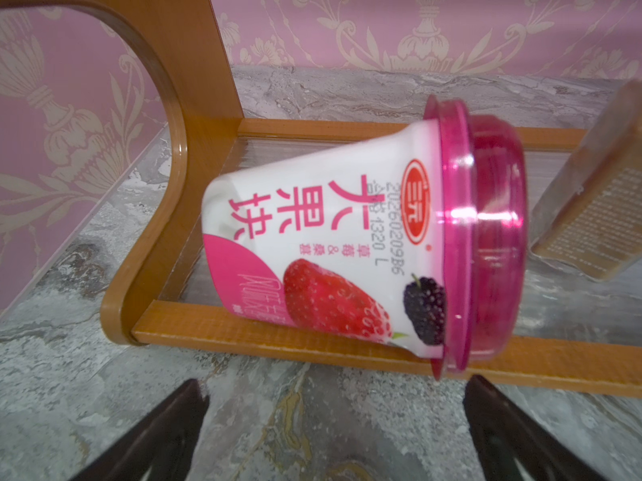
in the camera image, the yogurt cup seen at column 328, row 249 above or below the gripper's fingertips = above
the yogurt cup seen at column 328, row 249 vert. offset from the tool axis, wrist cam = 4 cm up
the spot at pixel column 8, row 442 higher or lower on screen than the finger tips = lower
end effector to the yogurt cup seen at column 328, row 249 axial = 2 cm
